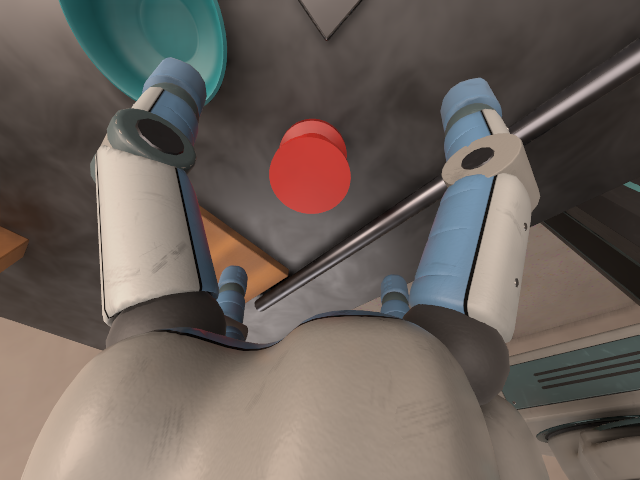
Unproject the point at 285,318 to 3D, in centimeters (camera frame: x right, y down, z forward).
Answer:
(-6.3, 14.2, 42.4)

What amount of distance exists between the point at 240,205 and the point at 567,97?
1.011ft

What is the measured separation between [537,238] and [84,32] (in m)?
1.750

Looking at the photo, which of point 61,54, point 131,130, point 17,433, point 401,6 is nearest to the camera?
point 131,130

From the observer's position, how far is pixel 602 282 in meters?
1.485

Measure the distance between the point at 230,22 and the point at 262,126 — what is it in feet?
0.236

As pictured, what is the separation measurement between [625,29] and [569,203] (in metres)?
0.155

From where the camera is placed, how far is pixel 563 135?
0.216 meters

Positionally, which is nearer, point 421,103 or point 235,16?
point 235,16

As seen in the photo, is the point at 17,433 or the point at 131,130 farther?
the point at 17,433

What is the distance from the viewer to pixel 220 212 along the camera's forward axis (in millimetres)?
280

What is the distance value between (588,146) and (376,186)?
7.80 inches

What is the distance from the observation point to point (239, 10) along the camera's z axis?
168mm

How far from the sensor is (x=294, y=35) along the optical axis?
0.176 meters

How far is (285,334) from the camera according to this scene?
46.1 centimetres

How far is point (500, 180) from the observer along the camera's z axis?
2.40 inches

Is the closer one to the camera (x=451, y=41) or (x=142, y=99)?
(x=142, y=99)

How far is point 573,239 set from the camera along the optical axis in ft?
1.666

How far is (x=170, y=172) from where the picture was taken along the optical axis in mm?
63

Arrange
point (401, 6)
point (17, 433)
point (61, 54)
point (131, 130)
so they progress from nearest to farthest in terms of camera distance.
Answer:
1. point (131, 130)
2. point (401, 6)
3. point (61, 54)
4. point (17, 433)

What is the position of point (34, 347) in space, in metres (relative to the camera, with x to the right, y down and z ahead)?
(-2.066, 0.778, 1.693)

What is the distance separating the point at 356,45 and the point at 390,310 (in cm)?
19.8

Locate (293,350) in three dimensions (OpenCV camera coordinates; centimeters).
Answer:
(-0.4, 1.6, 3.4)
